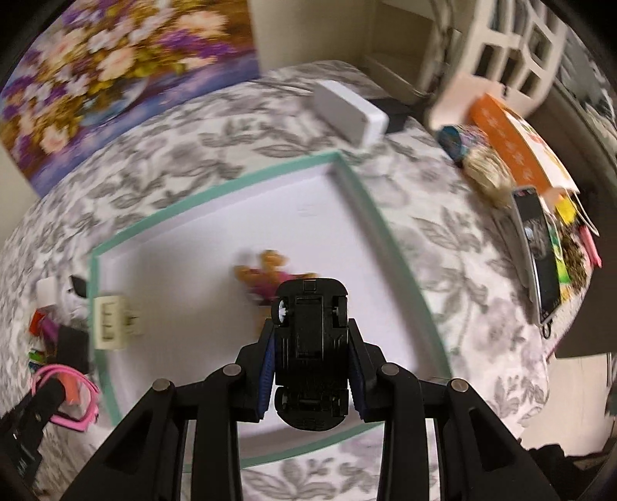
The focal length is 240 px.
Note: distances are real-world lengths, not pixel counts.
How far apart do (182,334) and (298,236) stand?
13.6 centimetres

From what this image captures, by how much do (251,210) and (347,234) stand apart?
9.4 cm

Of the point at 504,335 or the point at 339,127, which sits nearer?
the point at 504,335

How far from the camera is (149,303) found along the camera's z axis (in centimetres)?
18.8

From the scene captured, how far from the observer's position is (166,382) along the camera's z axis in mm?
66

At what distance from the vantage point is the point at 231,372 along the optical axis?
2.92 inches

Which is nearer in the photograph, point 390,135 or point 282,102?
point 390,135

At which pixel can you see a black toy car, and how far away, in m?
[309, 339], 0.099 m

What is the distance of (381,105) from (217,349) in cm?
32.2

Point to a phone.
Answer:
(538,262)

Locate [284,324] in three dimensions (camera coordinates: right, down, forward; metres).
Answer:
(-0.011, 0.027, 0.106)

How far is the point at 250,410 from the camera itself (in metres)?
0.062

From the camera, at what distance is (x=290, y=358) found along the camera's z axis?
0.098 m

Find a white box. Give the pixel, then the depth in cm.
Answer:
(349, 110), 22.6 cm

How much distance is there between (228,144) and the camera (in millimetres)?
258

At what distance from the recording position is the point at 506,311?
18.4cm

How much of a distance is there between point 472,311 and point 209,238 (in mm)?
263

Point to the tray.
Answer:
(216, 193)

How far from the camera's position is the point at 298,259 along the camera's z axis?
0.203m

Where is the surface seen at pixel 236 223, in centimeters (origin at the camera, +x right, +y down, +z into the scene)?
(-6.7, -3.9, 21.5)

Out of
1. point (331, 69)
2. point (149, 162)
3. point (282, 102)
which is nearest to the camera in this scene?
point (149, 162)
